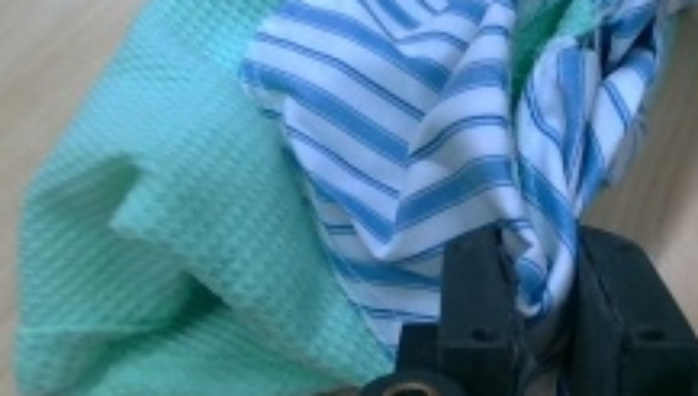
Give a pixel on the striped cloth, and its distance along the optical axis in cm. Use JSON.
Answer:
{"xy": [426, 136], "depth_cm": 10.1}

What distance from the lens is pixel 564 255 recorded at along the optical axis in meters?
0.089

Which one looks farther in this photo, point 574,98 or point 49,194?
point 49,194

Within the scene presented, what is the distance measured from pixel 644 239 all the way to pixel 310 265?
73 mm

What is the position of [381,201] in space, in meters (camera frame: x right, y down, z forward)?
(0.006, 0.001, 0.115)

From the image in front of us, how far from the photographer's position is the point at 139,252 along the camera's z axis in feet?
0.478

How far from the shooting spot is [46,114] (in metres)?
0.204

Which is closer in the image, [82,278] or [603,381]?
[603,381]

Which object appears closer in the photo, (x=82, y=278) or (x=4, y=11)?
(x=82, y=278)

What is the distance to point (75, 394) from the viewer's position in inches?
5.99

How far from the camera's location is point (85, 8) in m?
0.224

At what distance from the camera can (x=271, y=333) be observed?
0.133 metres

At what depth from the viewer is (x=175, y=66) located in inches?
5.81

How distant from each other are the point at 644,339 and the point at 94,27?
7.51 inches

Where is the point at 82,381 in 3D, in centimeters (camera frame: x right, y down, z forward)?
(-5.4, 3.8, 15.2)

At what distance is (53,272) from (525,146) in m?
0.099

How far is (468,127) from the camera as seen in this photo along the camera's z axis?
96 millimetres

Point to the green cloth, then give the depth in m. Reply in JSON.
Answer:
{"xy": [168, 249], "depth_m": 0.129}

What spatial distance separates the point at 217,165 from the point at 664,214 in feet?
0.306
